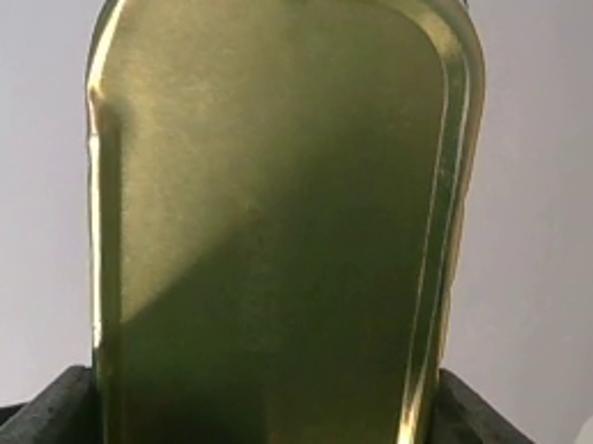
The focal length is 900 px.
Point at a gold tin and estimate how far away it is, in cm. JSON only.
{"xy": [283, 65], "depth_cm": 11.3}
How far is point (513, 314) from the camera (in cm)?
82.7
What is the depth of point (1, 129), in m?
0.76
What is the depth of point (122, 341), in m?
0.13
